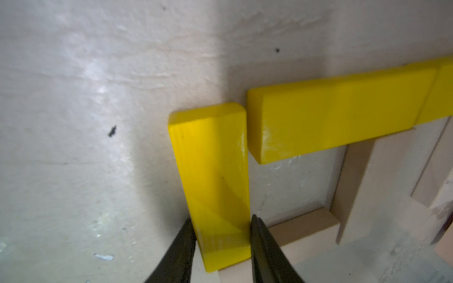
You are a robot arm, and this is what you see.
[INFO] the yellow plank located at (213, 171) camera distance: 6.8cm
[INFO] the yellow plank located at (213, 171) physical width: 2.9cm
